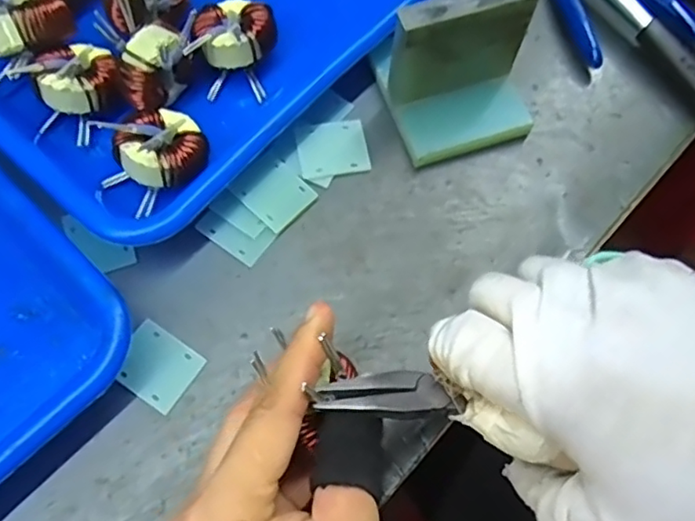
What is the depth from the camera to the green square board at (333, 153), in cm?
31.1
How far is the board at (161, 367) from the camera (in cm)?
27.0
